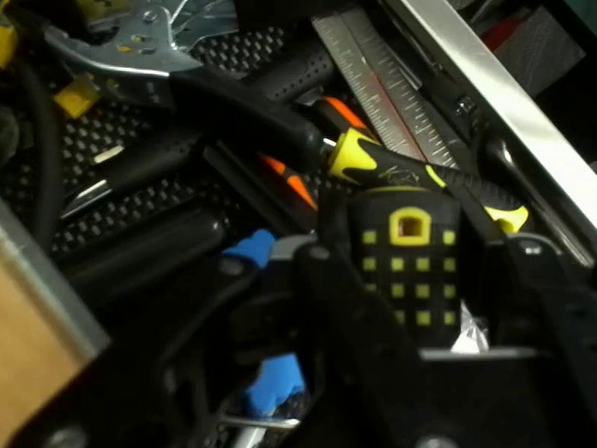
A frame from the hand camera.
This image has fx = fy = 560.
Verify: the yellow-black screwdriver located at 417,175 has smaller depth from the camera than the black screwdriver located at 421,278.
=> no
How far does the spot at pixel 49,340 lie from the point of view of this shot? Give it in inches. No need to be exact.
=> 5
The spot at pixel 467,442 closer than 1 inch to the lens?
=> no
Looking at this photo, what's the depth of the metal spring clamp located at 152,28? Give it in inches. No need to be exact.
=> 9
